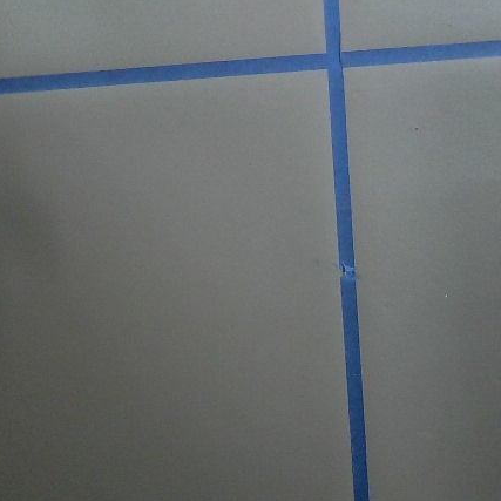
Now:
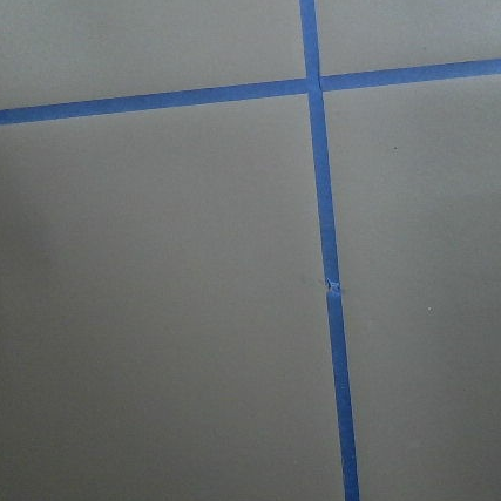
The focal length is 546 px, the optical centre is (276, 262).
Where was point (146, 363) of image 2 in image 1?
[152, 344]
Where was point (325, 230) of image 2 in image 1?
[341, 212]
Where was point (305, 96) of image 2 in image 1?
[325, 72]
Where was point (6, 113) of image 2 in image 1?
[12, 81]
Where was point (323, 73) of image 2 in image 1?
[344, 48]
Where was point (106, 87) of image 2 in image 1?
[117, 57]
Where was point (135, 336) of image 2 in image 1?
[142, 316]
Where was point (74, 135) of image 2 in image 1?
[83, 106]
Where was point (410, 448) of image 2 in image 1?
[421, 438]
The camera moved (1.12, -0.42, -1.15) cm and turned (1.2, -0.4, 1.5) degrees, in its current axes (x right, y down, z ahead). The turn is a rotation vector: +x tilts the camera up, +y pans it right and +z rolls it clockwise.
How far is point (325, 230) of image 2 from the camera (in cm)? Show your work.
Match in image 1: (341, 212)
Lens distortion: small
Corrected for the turn = (341, 212) rotated by (-1.2, 0.4, -1.5) degrees = (344, 222)
Shift in x = 344 - 325 = 19 px
Pixels from centre = 344 - 276 = 68 px
Depth = (focal length * move right - pixels from centre * move ahead) / shift = (546 * 1.12 - 68 * (-1.15)) / 19 = (611.52 - (-78.2)) / 19 = 689.72 / 19 = 36.3 cm
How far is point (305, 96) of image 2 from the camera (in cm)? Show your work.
Match in image 1: (325, 72)
Lens distortion: small
Corrected for the turn = (325, 72) rotated by (-1.2, 0.4, -1.5) degrees = (324, 83)
Shift in x = 324 - 305 = 19 px
Pixels from centre = 324 - 276 = 48 px
Depth = (focal length * move right - pixels from centre * move ahead) / shift = (546 * 1.12 - 48 * (-1.15)) / 19 = (611.52 - (-55.2)) / 19 = 666.72 / 19 = 35.1 cm
